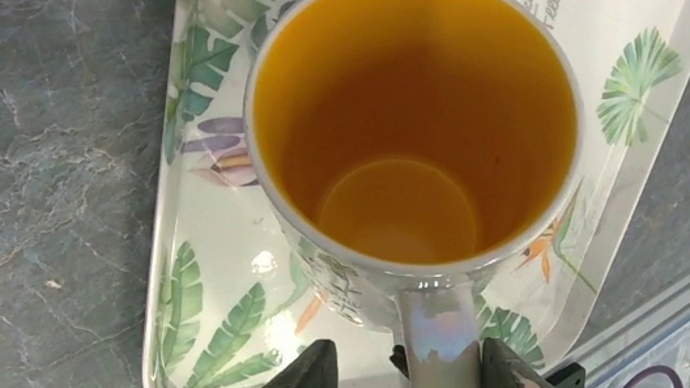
Which side should I shove the tray at pixel (237, 315) from, left or right, so it slides out of the frame across the more distant side edge?
Left
Would turning the camera right swing it away from or toward the tray at pixel (237, 315)?
Away from
